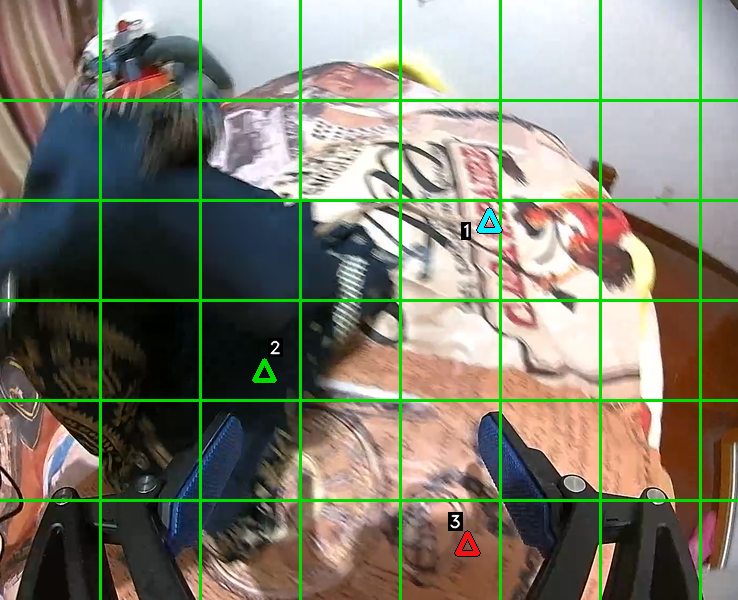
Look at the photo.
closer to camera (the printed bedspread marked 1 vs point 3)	point 3
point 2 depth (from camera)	0.187 m
